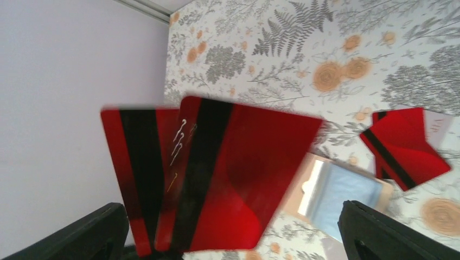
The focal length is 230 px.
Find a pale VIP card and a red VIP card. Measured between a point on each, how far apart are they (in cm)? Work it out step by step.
Pale VIP card: at (438, 121), depth ≈ 25.8 cm
Red VIP card: at (246, 143), depth ≈ 8.7 cm
Offset in the image plane ≈ 22.8 cm
Depth offset = 25.8 - 8.7 = 17.1 cm
Distance = sqrt(offset in the image plane^2 + depth offset^2) = sqrt(22.8^2 + 17.1^2) = 28.5 cm
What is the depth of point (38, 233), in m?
0.516
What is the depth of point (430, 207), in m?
0.259
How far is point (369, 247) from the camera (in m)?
0.077
